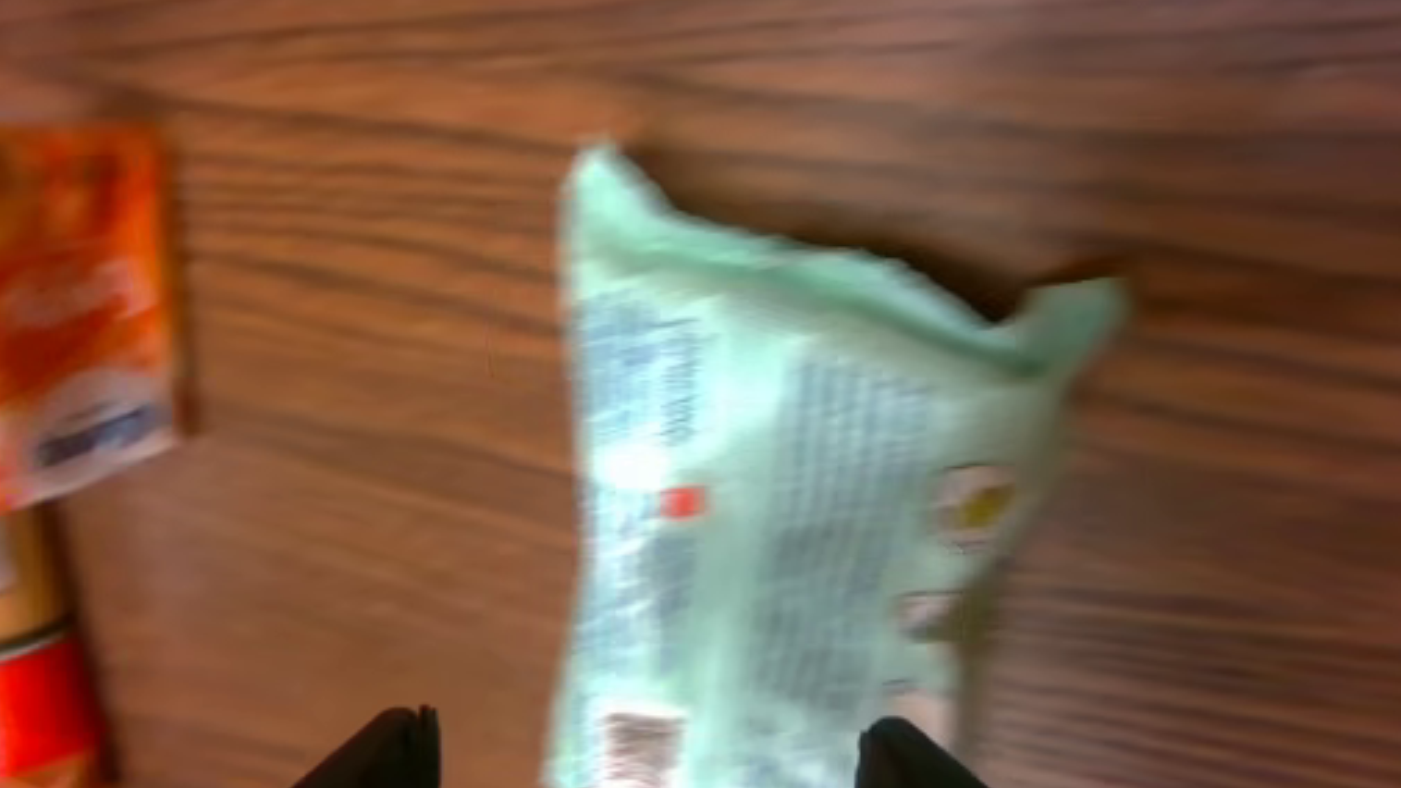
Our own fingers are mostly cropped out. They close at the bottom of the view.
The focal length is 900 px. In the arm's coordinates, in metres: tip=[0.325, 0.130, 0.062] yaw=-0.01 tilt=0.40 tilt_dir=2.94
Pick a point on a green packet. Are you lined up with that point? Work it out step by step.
Green packet: at (817, 417)
Spot straight below the gripper: (787, 540)
Error right in the image ~ 0.004 m
Error up in the image ~ 0.021 m
Image right, in the arm's axes = (cos(yaw), sin(yaw)) = (cos(-0.01), sin(-0.01)) = (1.000, -0.010)
Image up, in the arm's axes = (-sin(yaw), cos(yaw)) = (0.010, 1.000)
Move = error right * image right + error up * image up = 0.004 * (1.000, -0.010) + 0.021 * (0.010, 1.000) = (0.004, 0.021) m
New position = tip + move = (0.325, 0.130) + (0.004, 0.021) = (0.329, 0.151) m
Distance to move = sqrt(0.004**2 + 0.021**2) = 0.021 m
Lined up (within 0.02 m)? 0.021 >= 0.02, so no
